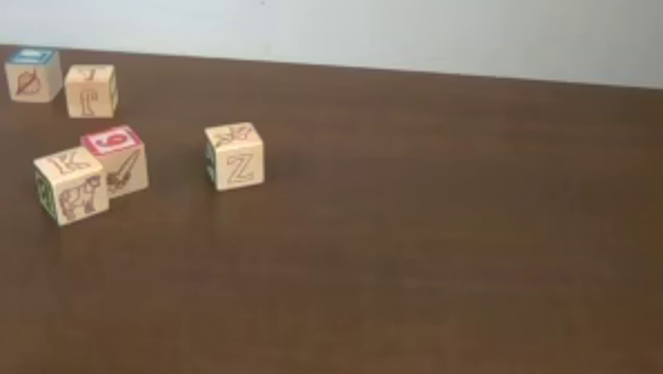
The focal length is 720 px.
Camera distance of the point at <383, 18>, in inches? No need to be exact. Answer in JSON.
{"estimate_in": 25}
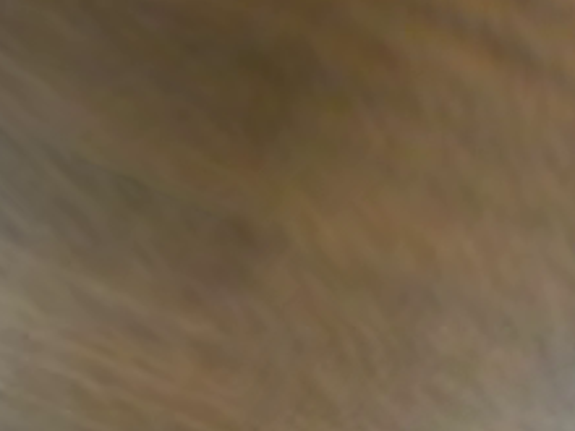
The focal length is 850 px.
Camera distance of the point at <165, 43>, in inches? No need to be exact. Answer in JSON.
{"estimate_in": 5}
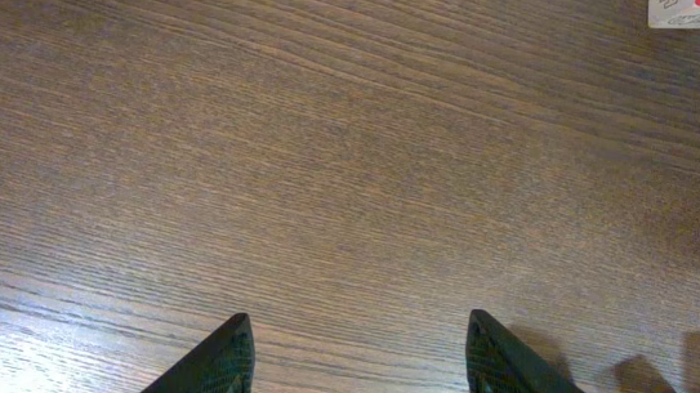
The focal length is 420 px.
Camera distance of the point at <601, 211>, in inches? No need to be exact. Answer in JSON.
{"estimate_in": 9}
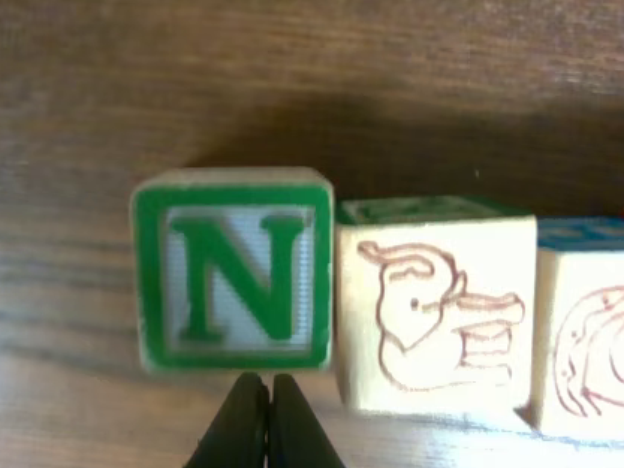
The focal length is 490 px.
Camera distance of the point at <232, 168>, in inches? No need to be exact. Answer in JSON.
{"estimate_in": 4}
